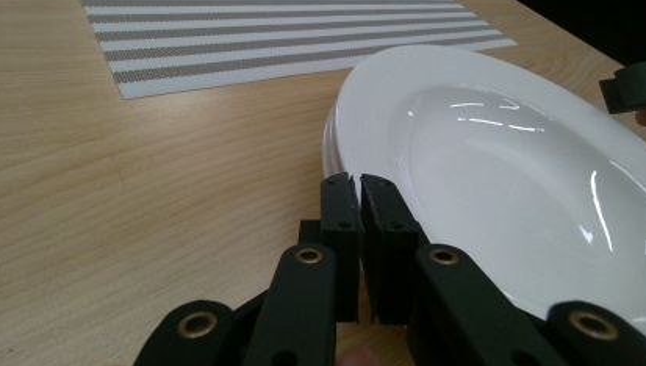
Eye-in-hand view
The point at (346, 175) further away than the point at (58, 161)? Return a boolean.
false
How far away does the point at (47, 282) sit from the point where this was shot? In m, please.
0.125m
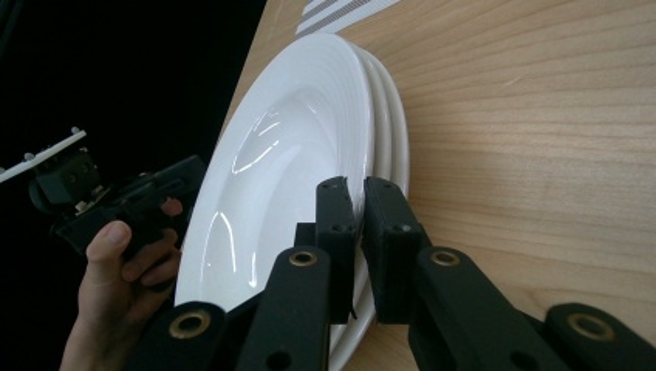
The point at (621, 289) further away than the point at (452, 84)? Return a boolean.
false
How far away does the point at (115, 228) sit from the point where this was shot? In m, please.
0.259m
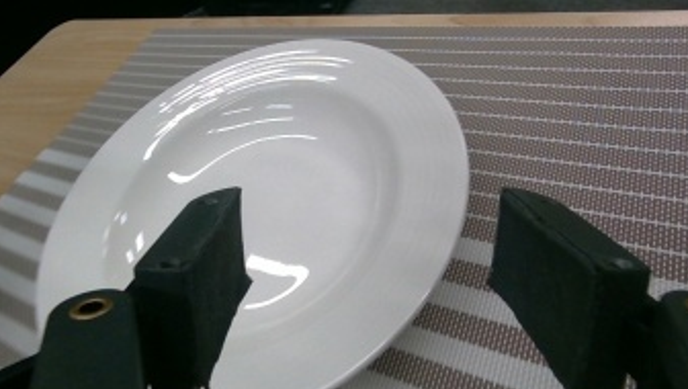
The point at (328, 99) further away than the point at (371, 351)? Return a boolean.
true
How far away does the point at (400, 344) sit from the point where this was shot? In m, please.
0.181m
